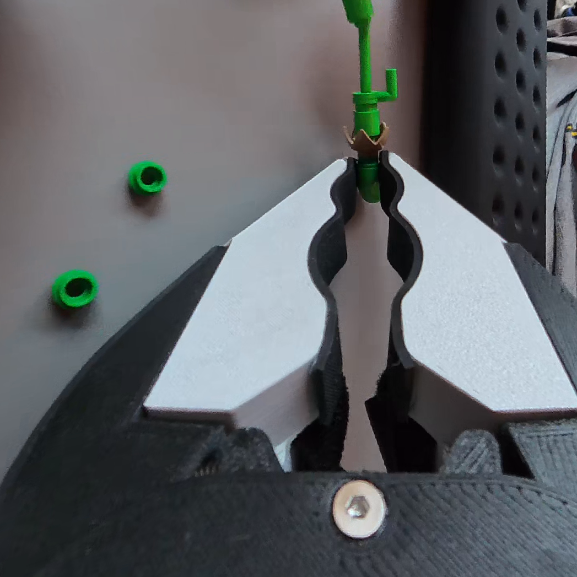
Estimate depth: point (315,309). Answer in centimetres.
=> roughly 8.3 centimetres
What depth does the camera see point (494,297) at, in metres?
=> roughly 0.078 metres
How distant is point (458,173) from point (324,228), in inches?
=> roughly 3.7 inches
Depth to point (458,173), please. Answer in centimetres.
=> roughly 16.5 centimetres
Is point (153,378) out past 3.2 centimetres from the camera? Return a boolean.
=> true
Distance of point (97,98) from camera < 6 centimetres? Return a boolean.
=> false
